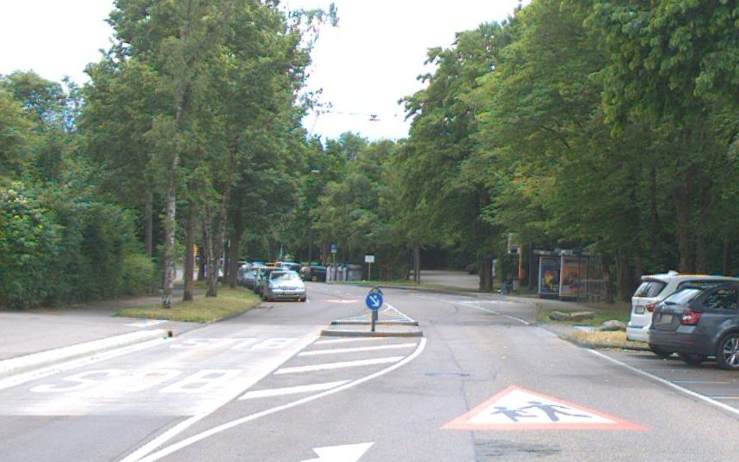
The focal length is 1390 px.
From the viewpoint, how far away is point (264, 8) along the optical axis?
46144 millimetres

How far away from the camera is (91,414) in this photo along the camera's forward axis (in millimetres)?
15115

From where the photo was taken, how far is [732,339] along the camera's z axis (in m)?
23.4

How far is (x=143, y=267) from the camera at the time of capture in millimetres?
57463

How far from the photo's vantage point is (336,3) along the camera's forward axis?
58.9 metres

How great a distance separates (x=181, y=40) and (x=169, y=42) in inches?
322

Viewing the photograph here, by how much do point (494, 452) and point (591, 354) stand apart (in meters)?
15.0

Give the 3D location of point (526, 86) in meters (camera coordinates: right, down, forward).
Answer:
(5.15, -4.54, 45.47)

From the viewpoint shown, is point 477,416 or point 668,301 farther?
point 668,301

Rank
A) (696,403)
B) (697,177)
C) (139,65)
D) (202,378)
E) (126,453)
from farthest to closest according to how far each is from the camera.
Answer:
(697,177), (139,65), (202,378), (696,403), (126,453)

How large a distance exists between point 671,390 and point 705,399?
1285 mm

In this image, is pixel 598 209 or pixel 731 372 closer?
pixel 731 372

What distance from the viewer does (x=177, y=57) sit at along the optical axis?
3948 centimetres

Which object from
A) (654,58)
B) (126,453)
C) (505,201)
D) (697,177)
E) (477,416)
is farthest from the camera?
(505,201)

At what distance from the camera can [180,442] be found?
1245 centimetres

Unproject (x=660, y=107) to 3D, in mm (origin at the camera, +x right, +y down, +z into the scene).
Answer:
(5001, -2047, 23638)

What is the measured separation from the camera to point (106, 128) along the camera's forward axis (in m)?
45.8

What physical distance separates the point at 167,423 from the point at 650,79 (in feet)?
40.3

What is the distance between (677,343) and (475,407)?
29.0 feet

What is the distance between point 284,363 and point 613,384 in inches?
246

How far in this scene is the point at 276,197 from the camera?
7431cm

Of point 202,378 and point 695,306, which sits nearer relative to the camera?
point 202,378

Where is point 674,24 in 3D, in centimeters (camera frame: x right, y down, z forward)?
(471, -306, 2125)
